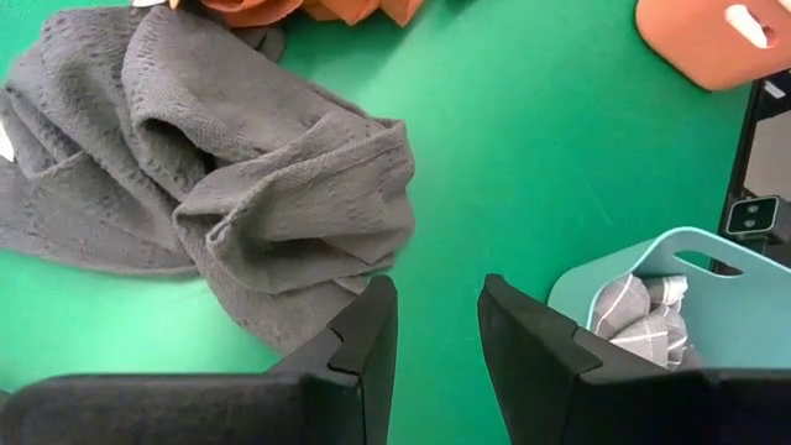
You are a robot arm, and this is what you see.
Operator: Which vertical way does the arm shift, in its camera's picture, to aim straight at the teal basket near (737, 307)?
A: down B: up
Robot: A: down
Operator: left or right for the light grey towel near (638, 320)
A: right B: left
Robot: A: right
Operator: Quick one: depth of the teal basket?
A: 0.703m B: 0.330m C: 0.155m D: 0.073m
Robot: B: 0.330m
Operator: Distance from the end of the fingers to the knitted grey cloth near (199, 166), please.
A: 0.114m B: 0.210m
Robot: B: 0.210m
Operator: What's the sideways correction so the jaws line up with the teal basket?
A: right by 0.271m B: left by 0.271m
Robot: A: right by 0.271m
Operator: Question for the scene: gripper goes 0.1m ahead in its facing direction — is the light grey towel near (638, 320) still beyond it?
A: No B: Yes
Robot: B: Yes
Operator: To aim straight at the light grey towel near (638, 320), how far up or down in the tool frame should the gripper travel?
A: up by 0.120m B: down by 0.120m
Robot: B: down by 0.120m
